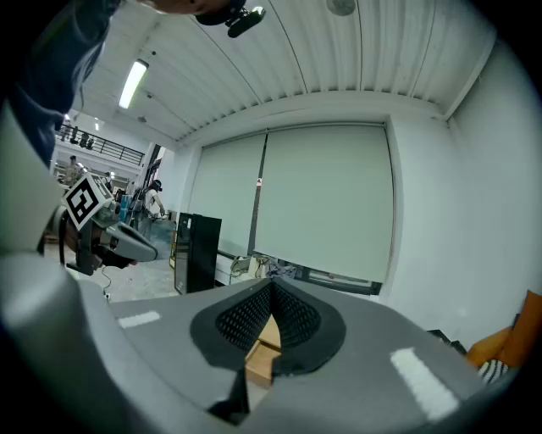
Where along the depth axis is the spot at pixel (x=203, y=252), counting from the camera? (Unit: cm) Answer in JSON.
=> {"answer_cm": 136}
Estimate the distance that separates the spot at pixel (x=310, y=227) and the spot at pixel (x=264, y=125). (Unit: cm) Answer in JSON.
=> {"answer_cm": 170}
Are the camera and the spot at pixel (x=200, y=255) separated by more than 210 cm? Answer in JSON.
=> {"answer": false}
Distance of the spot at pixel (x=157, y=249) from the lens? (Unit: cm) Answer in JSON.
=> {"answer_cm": 198}
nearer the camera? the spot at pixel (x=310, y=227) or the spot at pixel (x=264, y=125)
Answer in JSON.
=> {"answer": "spot at pixel (x=310, y=227)"}
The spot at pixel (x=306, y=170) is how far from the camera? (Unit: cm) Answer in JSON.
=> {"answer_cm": 155}
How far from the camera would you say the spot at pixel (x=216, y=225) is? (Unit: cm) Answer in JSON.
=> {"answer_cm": 151}
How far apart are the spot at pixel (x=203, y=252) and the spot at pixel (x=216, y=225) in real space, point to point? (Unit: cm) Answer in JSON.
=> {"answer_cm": 35}
